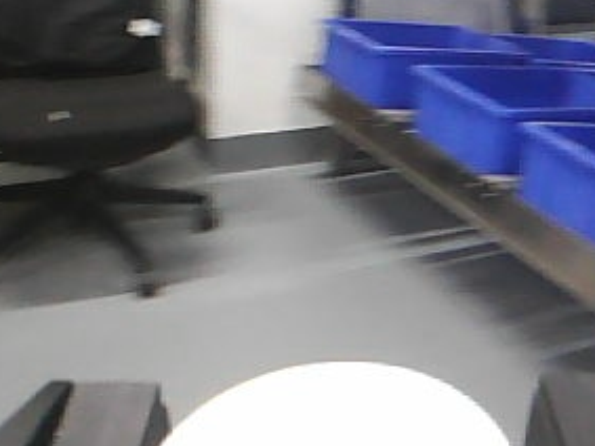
Relative to the camera, pixel (297, 36) sits at a depth of 302 cm.
Of pixel (59, 9) and pixel (558, 142), the more remote from the camera is pixel (59, 9).
Seen from the camera, pixel (413, 253) lies at a depth of 266 cm.
Looking at pixel (177, 362) and pixel (541, 415), what sits nearer the lens is pixel (541, 415).
The image puts pixel (139, 350) at a depth of 219 cm.
